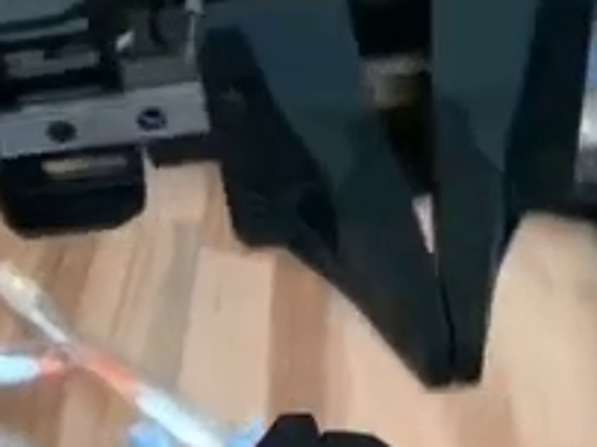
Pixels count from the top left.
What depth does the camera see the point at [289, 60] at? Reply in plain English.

Estimated at 17.9 cm.

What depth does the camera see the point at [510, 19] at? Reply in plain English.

Estimated at 17.9 cm.

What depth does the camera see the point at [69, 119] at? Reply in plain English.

Estimated at 20.6 cm.

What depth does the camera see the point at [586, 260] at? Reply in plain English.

Estimated at 63.9 cm.

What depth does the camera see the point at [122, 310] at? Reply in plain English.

Estimated at 50.2 cm.

